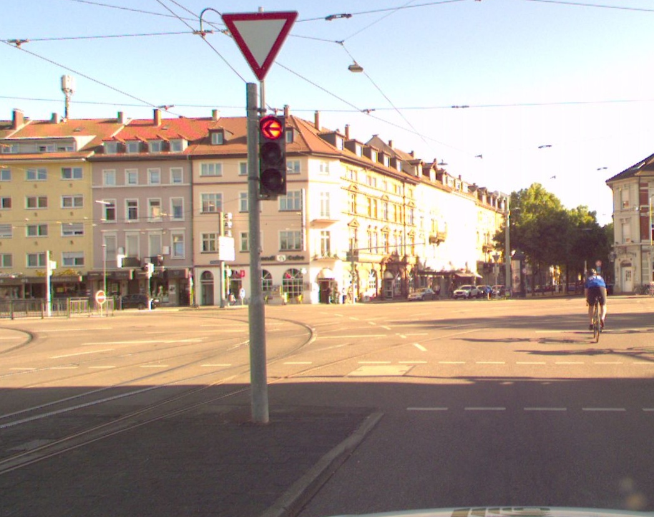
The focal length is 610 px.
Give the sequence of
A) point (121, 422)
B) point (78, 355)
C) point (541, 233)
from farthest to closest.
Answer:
point (541, 233) → point (78, 355) → point (121, 422)

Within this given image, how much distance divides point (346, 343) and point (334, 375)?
4834 millimetres

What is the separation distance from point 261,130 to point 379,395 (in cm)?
347

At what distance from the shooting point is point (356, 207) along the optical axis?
212ft

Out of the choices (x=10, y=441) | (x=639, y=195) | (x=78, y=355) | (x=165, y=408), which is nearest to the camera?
(x=10, y=441)

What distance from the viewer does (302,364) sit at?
11.0 meters

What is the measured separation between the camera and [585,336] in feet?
45.9

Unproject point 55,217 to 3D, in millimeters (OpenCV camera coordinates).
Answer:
(-24629, -3724, 67851)

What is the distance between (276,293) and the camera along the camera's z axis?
61023 millimetres

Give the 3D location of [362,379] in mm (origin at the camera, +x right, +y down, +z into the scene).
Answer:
(582, 1752, 8971)

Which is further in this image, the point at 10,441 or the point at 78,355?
the point at 78,355

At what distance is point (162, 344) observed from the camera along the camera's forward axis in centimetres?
1668

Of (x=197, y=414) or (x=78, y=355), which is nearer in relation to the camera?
(x=197, y=414)

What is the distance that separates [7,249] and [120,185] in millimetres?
12459

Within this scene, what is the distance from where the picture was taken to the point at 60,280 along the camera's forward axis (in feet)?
216

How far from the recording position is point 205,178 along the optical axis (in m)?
63.9

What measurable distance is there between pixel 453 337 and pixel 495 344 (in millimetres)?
2205

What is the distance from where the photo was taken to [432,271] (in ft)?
255

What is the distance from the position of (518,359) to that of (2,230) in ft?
222

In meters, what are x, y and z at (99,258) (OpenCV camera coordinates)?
(-20.56, 0.08, 66.55)

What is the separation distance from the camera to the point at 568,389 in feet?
24.9

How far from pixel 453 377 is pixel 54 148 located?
219ft

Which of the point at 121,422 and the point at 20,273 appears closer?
the point at 121,422
